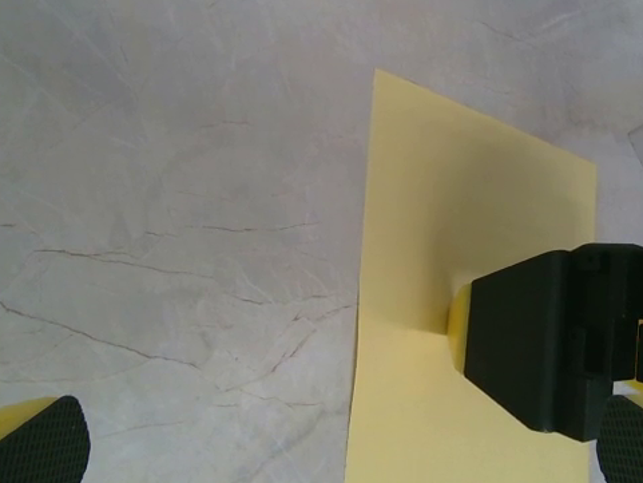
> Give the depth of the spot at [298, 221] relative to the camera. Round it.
18 cm
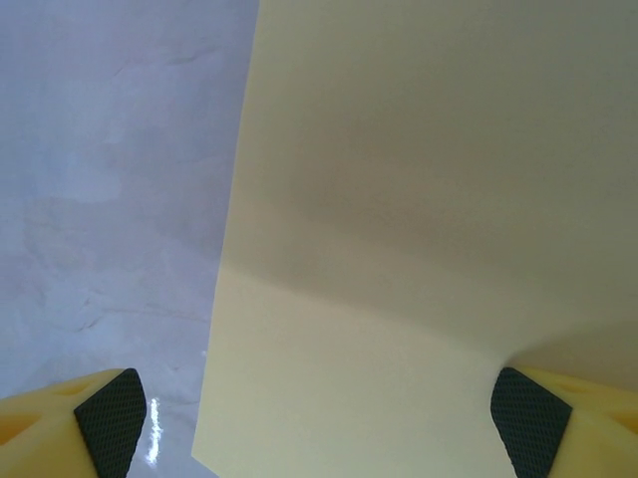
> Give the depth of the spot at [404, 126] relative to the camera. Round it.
8 cm
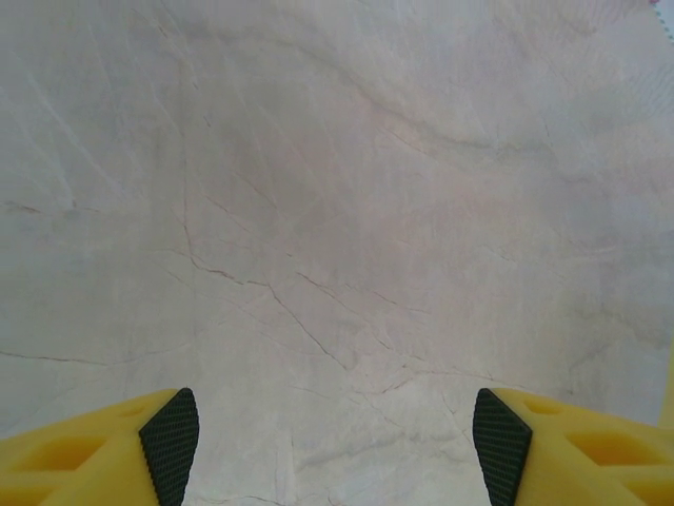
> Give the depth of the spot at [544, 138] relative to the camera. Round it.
31 cm
